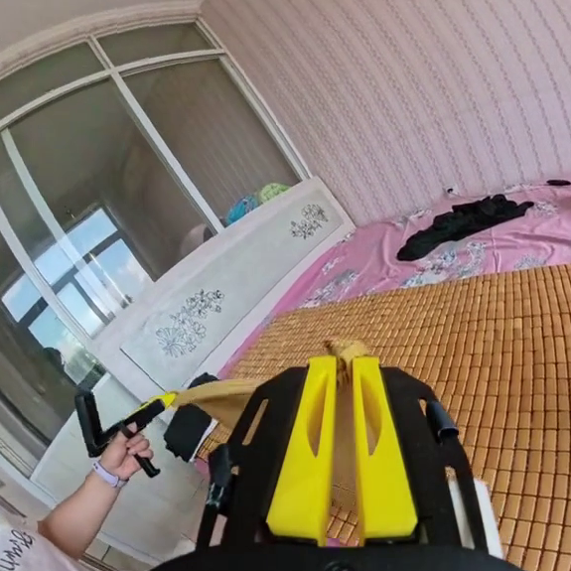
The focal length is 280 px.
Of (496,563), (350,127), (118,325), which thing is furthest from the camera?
(350,127)

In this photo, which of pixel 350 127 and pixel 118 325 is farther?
pixel 350 127

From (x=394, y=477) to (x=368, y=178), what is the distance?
7.749 feet

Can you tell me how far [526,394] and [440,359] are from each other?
10.13 inches

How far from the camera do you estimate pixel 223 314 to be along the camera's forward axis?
5.287 feet

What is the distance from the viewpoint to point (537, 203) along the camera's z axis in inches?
40.59

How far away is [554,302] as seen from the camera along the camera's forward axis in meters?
0.52

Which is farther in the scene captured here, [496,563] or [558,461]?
[558,461]

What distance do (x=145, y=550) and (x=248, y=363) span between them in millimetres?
1318

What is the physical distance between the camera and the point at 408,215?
6.396ft

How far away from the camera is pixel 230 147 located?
8.173 feet

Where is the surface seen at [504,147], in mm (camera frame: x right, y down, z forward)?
(1320, -1000, 1364)

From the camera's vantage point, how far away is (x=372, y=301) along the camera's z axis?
114.0cm

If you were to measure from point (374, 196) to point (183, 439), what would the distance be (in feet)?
7.02

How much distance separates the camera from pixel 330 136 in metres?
2.12

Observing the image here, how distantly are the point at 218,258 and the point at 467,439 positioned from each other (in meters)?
1.56

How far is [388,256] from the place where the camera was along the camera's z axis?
1454mm

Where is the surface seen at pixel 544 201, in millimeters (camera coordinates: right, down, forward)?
(1249, -530, 1006)

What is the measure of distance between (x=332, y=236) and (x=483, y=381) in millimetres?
1879

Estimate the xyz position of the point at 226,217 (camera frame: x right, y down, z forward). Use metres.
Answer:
(-0.483, -0.558, 2.300)

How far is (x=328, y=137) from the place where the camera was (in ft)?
6.99

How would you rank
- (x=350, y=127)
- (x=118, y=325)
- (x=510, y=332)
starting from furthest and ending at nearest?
(x=350, y=127) → (x=118, y=325) → (x=510, y=332)

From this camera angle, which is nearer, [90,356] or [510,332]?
[510,332]
